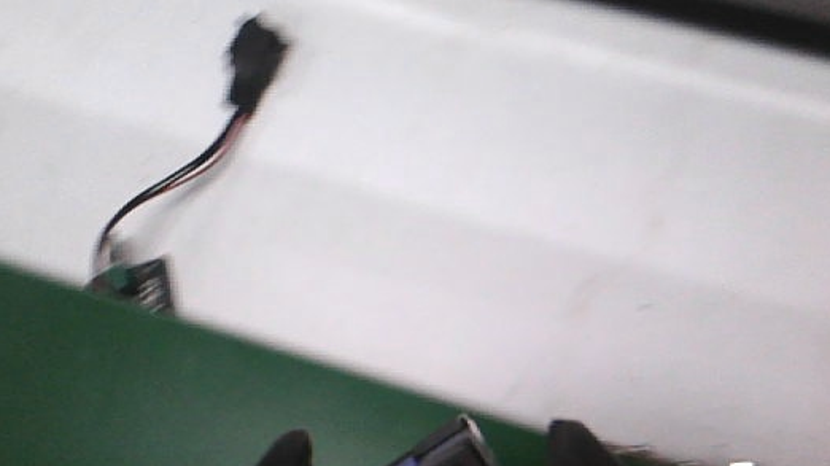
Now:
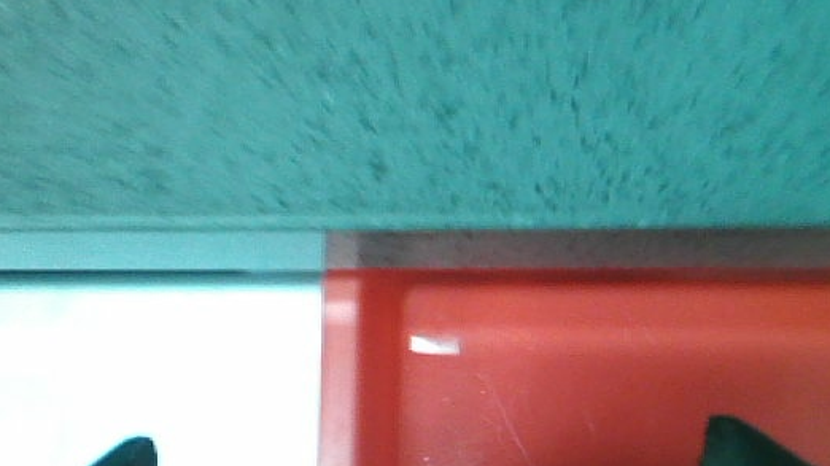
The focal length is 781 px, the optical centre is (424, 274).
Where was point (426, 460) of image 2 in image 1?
out of view
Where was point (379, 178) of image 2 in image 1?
out of view
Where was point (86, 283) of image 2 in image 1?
[715, 39]
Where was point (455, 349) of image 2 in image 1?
out of view
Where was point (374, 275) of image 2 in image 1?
out of view
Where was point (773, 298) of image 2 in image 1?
out of view
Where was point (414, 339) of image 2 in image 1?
out of view
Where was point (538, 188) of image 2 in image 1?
out of view
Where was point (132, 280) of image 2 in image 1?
[759, 46]
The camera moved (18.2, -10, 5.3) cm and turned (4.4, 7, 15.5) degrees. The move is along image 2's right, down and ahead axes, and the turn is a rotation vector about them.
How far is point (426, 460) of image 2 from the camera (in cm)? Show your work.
Same point in image 1: out of view, so can't triangulate
Depth by eye ≈ 27.4 cm
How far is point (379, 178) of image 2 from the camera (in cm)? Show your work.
Same point in image 1: out of view, so can't triangulate
Depth by eye ≈ 20.0 cm
